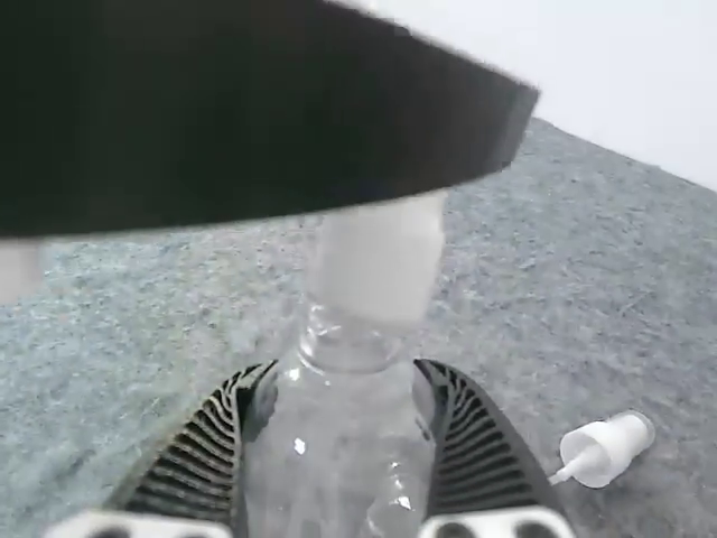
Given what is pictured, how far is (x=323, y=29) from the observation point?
0.04 metres

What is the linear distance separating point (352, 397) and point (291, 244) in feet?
0.71

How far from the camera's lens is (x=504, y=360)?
25.7cm

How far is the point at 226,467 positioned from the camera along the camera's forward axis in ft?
0.29

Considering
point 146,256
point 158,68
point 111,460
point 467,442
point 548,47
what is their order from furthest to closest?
point 548,47, point 146,256, point 111,460, point 467,442, point 158,68

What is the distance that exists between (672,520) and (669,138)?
0.28 m

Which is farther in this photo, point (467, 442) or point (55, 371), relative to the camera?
point (55, 371)

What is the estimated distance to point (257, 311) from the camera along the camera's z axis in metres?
0.28

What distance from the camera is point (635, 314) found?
11.10 inches

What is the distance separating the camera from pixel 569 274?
302 mm

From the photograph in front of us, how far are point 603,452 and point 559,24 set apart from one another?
0.34 metres

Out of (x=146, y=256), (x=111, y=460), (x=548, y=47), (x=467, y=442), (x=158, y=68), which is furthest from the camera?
(x=548, y=47)

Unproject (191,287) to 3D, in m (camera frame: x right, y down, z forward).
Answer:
(-0.100, 0.010, 0.285)

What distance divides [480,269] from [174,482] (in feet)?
0.80

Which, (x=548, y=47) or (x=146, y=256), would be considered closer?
(x=146, y=256)

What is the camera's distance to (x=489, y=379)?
0.817 ft

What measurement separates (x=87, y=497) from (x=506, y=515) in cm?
19.3

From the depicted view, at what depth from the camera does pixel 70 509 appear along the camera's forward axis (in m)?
0.20

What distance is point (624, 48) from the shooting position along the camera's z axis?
375 millimetres

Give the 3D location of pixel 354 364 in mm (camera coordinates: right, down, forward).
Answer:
(-3, 20, 105)

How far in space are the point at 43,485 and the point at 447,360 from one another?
0.609 ft

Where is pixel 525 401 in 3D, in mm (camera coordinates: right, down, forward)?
(75, 63, 241)
